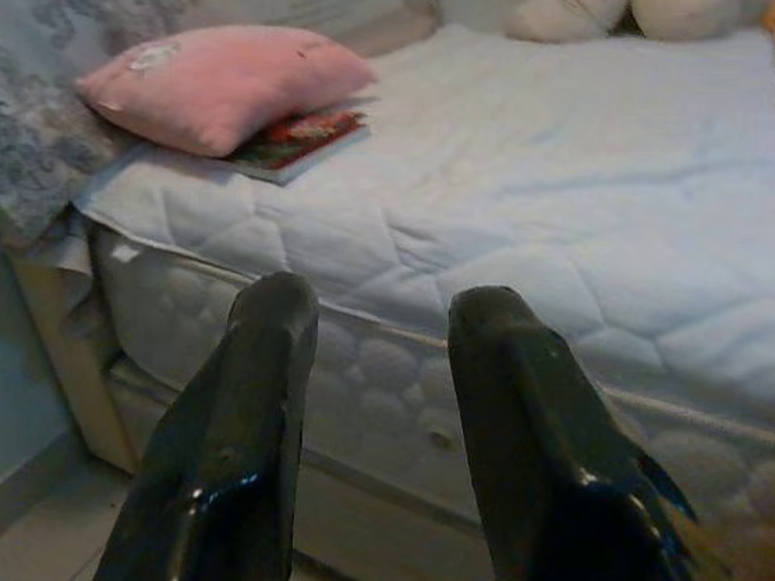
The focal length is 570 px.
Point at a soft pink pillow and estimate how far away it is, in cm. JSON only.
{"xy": [219, 85], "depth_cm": 68.0}
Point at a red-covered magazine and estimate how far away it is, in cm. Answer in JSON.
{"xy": [300, 142], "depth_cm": 70.2}
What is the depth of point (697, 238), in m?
0.479
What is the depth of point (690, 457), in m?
0.436
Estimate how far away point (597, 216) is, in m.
0.525
